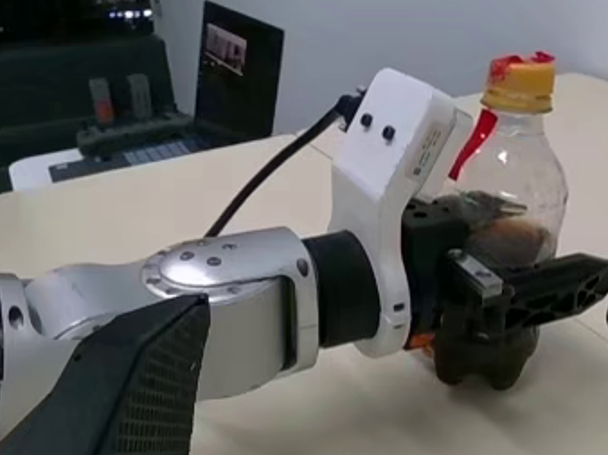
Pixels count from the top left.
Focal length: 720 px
Grasp planning: width of the red-yellow cap? 0.029 m
Find the distance between the red-yellow cap and the camera. 0.308 m
